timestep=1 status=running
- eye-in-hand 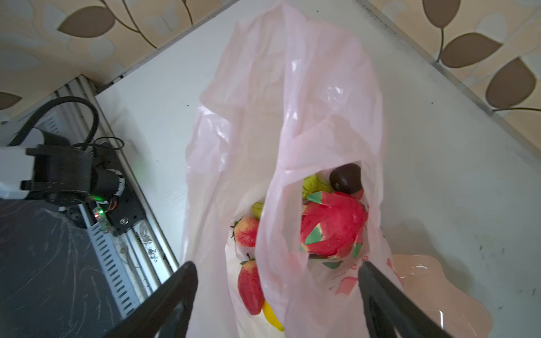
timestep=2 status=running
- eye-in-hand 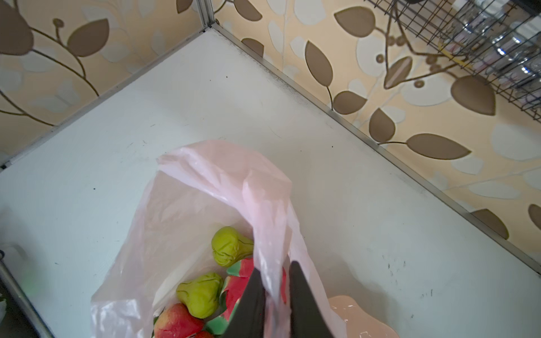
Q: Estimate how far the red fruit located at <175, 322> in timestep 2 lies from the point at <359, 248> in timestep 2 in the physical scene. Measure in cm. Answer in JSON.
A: {"estimate_cm": 37.8}
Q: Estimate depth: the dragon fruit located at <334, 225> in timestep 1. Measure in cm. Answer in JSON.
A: {"estimate_cm": 28.1}
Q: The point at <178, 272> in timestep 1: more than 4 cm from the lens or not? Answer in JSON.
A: {"estimate": true}
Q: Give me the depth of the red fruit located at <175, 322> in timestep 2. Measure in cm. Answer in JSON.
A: {"estimate_cm": 31.1}
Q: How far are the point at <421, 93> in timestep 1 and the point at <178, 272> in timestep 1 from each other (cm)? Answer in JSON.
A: {"estimate_cm": 56.0}
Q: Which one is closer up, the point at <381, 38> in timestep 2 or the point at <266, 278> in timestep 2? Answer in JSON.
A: {"estimate": "point at <266, 278> in timestep 2"}
